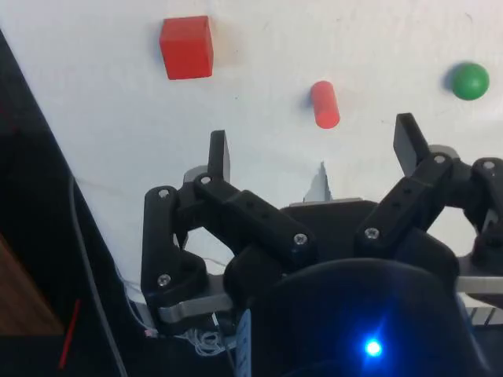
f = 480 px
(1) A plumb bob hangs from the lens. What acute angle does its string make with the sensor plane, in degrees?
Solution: 44
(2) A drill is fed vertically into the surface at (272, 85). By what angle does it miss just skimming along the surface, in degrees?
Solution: 90
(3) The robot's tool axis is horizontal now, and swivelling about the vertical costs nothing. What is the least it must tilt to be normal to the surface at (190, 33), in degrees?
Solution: 3
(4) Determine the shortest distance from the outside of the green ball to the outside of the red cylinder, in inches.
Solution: 5.6
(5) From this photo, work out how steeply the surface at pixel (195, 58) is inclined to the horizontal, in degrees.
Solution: 4
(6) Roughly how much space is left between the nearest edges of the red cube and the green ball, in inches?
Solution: 11.4
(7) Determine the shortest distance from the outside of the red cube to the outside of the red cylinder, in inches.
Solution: 5.1
